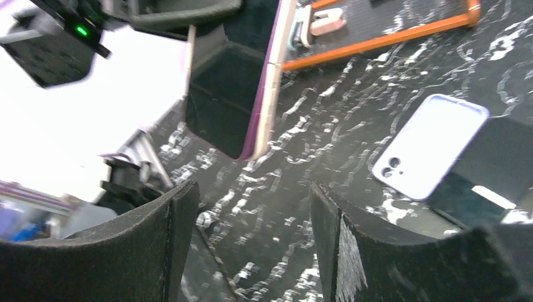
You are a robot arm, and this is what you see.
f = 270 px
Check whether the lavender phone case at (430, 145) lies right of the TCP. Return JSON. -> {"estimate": true}
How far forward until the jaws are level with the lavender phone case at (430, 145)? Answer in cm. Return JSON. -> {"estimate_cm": 15.8}
